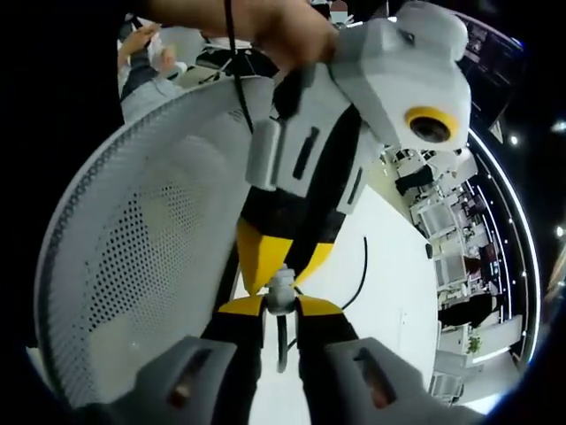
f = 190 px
depth from camera for the point at column 365, row 277
45.1 cm
Find the distance between the point at column 337, row 366 and the camera.
4.5 cm
Which would the camera see as farther away: the point at column 405, row 140 or the point at column 394, row 303?
the point at column 394, row 303
Distance to the point at column 401, row 197 exceeds distance to the point at column 434, row 147 by how much?
323.7 cm
